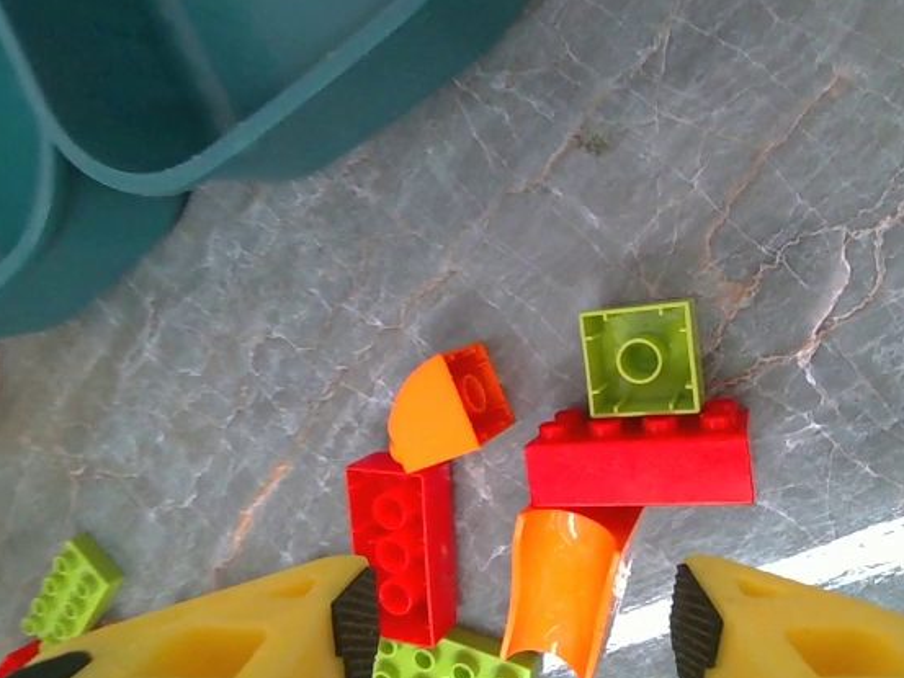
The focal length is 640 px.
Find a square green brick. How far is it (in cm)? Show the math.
Pixel: (641, 358)
Opposite edges: (585, 367), (699, 354)
Span in pixels = sqrt((699 - 585)**2 + (367 - 354)**2) = 115 px
True span ~ 3.3 cm
Depth = focal length * true span / span in pixels = 640 * 3.3 / 115 = 18.4 cm
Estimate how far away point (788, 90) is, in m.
0.181
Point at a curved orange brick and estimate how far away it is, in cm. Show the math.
Pixel: (564, 585)
Opposite edges: (510, 581), (617, 604)
Span in pixels = sqrt((617 - 510)**2 + (604 - 581)**2) = 109 px
True span ~ 3.4 cm
Depth = focal length * true span / span in pixels = 640 * 3.4 / 109 = 20.0 cm
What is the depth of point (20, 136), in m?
0.292
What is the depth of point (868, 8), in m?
0.171
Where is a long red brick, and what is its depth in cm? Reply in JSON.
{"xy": [638, 456], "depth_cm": 17.7}
